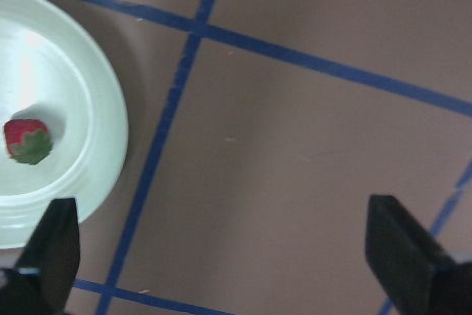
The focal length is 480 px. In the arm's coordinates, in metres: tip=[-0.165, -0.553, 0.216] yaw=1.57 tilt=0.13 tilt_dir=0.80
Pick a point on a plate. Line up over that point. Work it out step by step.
Plate: at (36, 66)
Going straight down, the gripper lands at: (183, 65)
Gap right in the picture ~ -0.102 m
Gap up in the picture ~ 0.003 m
Picture right, in the arm's axes = (cos(yaw), sin(yaw)) = (cos(1.57), sin(1.57)) = (0.001, 1.000)
Picture up, in the arm's axes = (-sin(yaw), cos(yaw)) = (-1.000, 0.001)
Move = gap right * picture right + gap up * picture up = -0.102 * (0.001, 1.000) + 0.003 * (-1.000, 0.001) = (-0.003, -0.102) m
New position = tip + move = (-0.165, -0.553) + (-0.003, -0.102) = (-0.168, -0.655) m
Length of the move = sqrt((-0.003)**2 + (-0.102)**2) = 0.102 m
Lined up before the move (within 0.02 m)? 0.102 >= 0.02, so no
